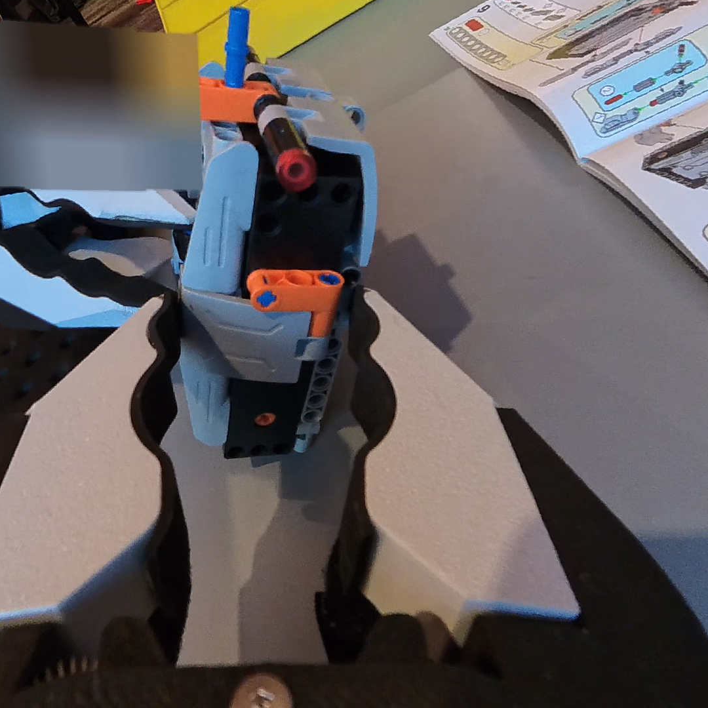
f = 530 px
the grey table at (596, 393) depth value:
6.7 inches
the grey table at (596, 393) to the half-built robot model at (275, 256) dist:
4.1 inches
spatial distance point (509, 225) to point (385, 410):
5.9 inches
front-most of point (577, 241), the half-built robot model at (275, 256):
the half-built robot model at (275, 256)
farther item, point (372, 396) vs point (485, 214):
point (485, 214)
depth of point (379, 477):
3.2 inches
